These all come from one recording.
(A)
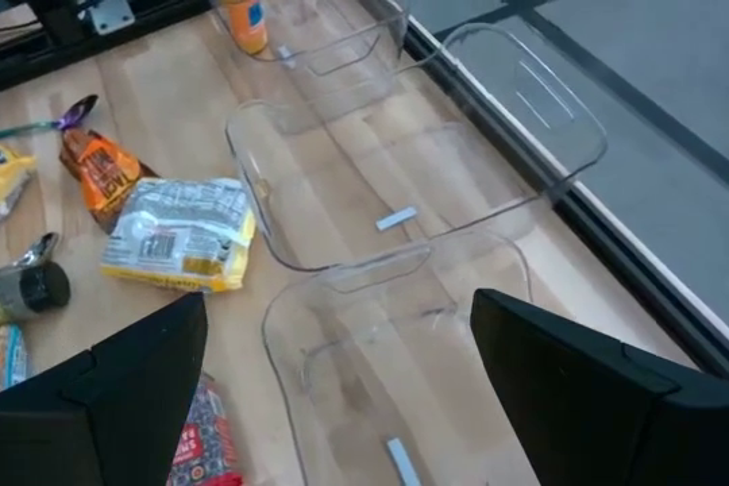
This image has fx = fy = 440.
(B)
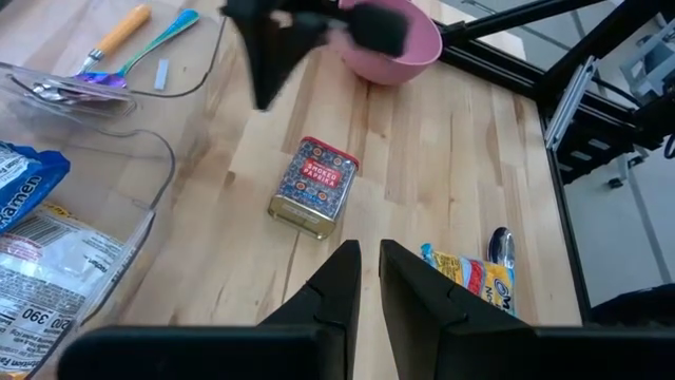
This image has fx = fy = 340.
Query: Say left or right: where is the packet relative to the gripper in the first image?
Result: left
